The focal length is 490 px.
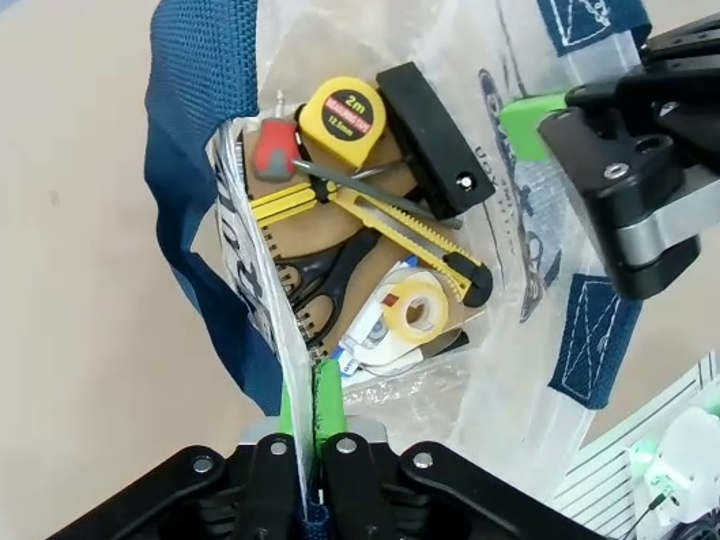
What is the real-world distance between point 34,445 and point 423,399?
1.150ft

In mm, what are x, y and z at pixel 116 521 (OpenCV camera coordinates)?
(-47, 50, 80)

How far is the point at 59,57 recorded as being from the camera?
33.0cm

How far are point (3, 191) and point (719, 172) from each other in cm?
44.6

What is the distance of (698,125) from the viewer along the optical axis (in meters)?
0.081

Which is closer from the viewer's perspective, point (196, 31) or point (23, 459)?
point (196, 31)

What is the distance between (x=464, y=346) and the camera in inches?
16.41

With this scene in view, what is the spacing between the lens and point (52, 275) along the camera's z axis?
1.130ft

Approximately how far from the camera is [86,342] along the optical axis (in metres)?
0.354

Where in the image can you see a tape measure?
(340, 113)

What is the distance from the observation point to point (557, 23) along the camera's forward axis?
131mm

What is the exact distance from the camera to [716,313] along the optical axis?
48.4cm

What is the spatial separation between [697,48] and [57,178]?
0.410 meters

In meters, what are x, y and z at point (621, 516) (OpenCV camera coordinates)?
(0.432, 0.398, 0.655)

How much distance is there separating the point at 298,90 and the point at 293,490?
0.340 m

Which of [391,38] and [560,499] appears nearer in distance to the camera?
[391,38]

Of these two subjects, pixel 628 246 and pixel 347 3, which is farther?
pixel 347 3

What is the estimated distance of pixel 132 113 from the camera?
349 mm
